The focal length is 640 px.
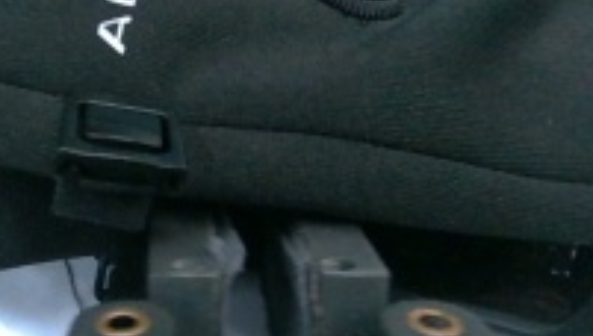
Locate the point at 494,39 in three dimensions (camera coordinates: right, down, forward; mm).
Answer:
(29, -20, 106)

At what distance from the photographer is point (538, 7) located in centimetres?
11.4

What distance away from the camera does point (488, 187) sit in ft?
0.282

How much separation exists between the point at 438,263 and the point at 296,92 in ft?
0.127

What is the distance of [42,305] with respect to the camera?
114 mm

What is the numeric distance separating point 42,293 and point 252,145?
6.0 cm

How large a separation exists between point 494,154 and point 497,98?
0.019m

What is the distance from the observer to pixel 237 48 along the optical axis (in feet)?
0.273

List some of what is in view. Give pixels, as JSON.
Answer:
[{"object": "clip", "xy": [119, 134]}]

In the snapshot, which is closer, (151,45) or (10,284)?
(151,45)

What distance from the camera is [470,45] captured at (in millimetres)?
97

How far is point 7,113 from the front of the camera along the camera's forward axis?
76 mm

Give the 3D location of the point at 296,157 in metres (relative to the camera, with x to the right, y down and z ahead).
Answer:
(0.000, -0.001, 0.082)

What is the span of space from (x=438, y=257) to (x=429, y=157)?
0.97 inches

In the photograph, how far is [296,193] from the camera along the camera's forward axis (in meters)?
0.082

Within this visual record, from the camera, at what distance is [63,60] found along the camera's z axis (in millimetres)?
79
